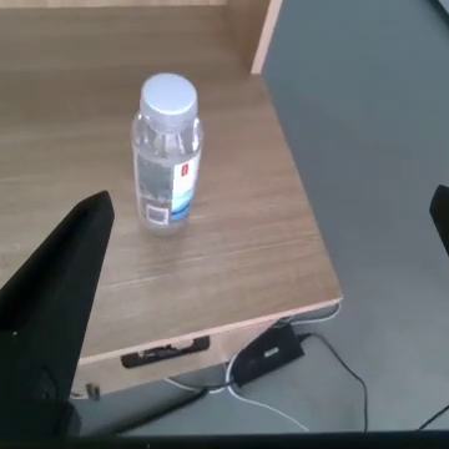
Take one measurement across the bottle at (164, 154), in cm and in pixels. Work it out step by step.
Physical size ≈ 5.3 cm
Opposite edges: (134, 154), (200, 154)
Size in pixels = 200 - 134 = 66 px
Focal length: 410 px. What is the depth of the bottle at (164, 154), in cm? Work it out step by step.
Depth = focal length * physical size / size in pixels = 410 * 5.3 / 66 = 32.9 cm
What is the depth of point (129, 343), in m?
0.390
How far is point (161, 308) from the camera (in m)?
0.410
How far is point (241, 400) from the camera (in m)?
1.096
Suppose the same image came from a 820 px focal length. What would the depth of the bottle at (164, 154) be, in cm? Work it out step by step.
Depth = focal length * physical size / size in pixels = 820 * 5.3 / 66 = 65.8 cm
